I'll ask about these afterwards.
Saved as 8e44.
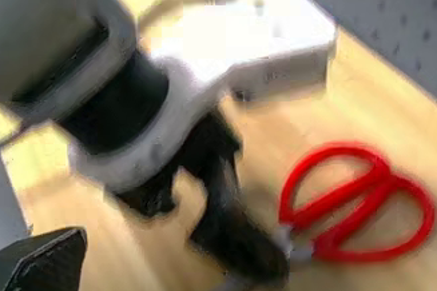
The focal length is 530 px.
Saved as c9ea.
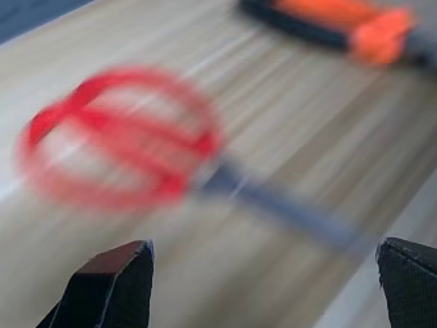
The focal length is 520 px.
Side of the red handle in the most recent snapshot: left.
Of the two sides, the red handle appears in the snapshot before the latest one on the right.
